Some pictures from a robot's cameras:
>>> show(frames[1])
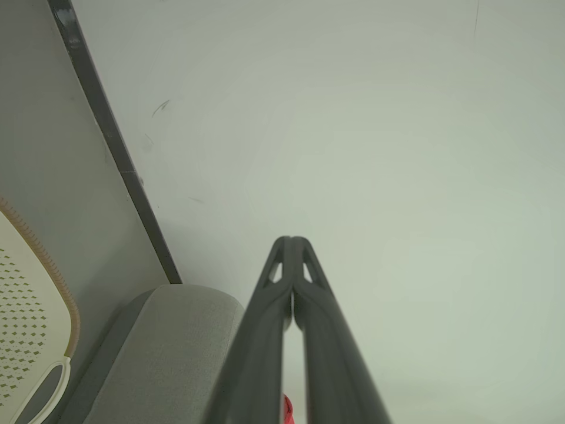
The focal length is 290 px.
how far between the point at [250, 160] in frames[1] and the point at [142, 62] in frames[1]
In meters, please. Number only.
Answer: 0.23
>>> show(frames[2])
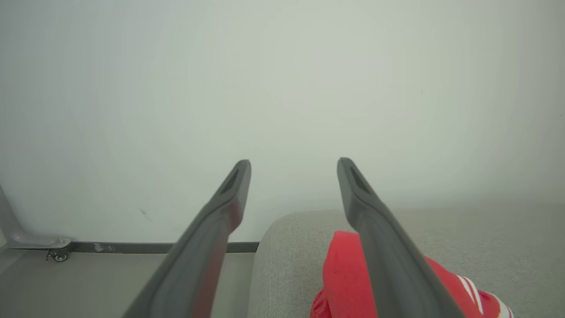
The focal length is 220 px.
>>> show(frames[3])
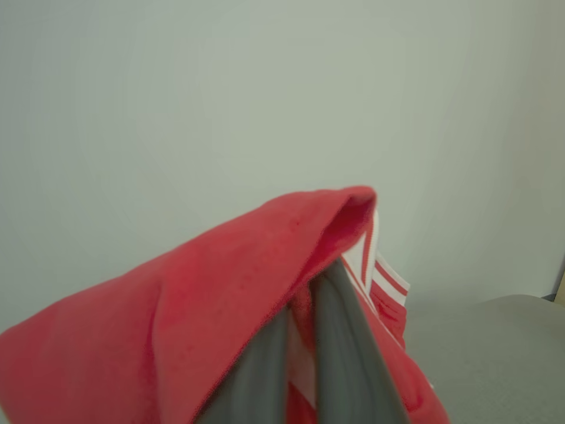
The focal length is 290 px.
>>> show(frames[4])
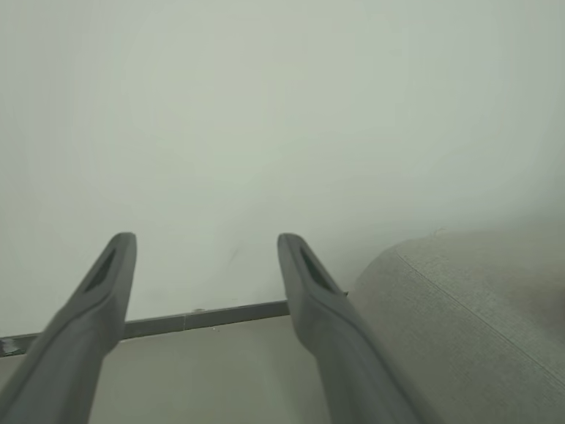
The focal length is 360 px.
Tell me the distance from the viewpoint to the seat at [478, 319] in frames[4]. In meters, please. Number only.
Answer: 0.49
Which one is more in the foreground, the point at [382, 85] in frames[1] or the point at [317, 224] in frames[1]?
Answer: point at [382, 85] in frames[1]
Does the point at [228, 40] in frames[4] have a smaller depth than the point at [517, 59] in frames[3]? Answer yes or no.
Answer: Yes
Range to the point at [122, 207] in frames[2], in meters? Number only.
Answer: 0.76
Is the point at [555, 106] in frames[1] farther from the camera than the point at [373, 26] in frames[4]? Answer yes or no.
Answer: No
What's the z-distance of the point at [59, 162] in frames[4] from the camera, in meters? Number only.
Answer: 0.56
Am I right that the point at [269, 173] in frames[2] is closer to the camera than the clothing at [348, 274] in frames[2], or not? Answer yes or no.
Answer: No
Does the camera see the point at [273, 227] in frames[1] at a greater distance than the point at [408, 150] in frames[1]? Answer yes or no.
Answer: Yes
